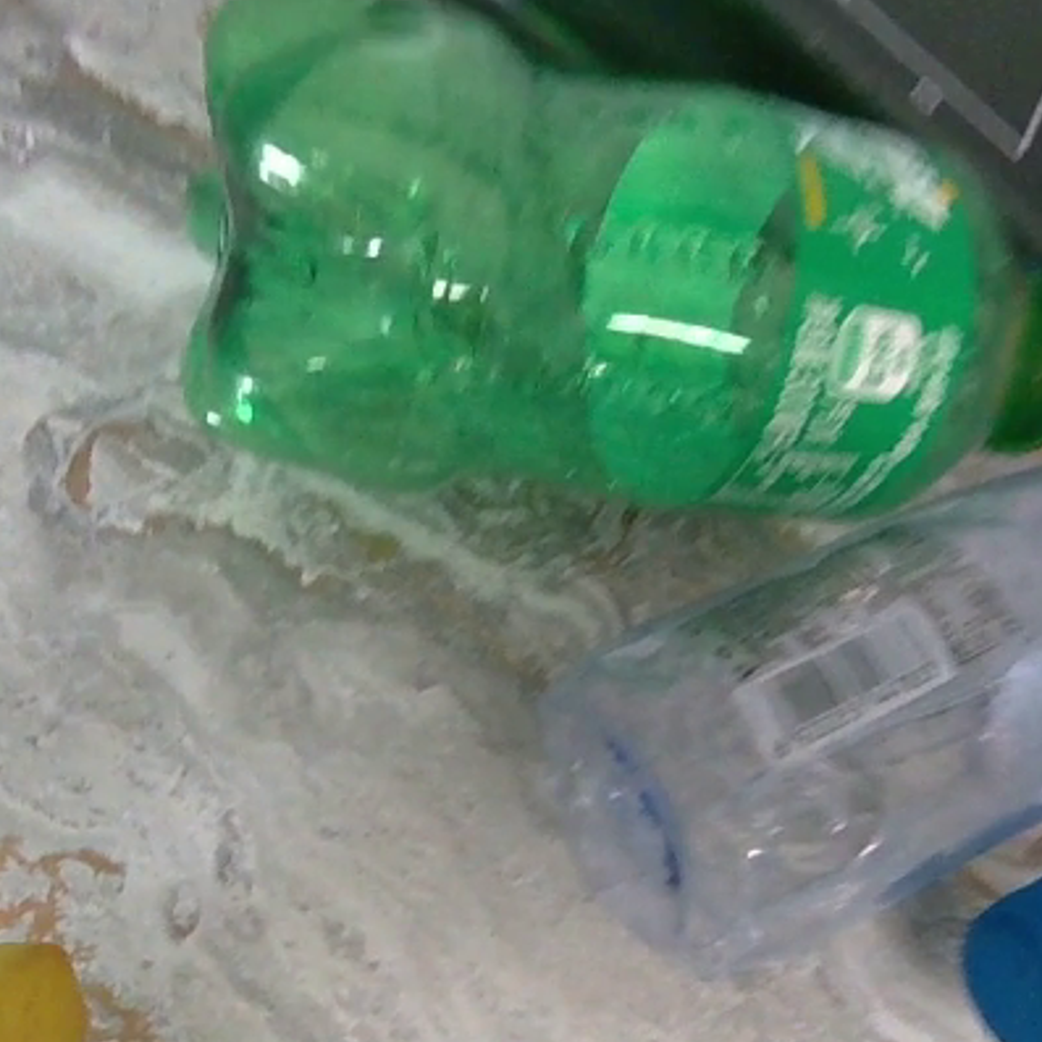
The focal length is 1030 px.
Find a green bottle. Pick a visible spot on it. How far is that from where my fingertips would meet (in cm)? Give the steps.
Where the fingertips would meet: pixel (591, 998), depth ≈ 9.3 cm
Green bottle: pixel (660, 295), depth ≈ 12.7 cm
Forward = object depth - fingertip depth = 12.7 - 9.3 = 3.4 cm
Right of the fingertips ≈ 0.9 cm
Down from the fingertips ≈ -7.4 cm
Total distance = √(forward² + right² + down²) = √(3.4² + 0.9² + (-7.4)²) = 8.2 cm
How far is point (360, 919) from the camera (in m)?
0.156
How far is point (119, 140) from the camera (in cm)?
16.2
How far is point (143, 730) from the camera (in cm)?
14.9
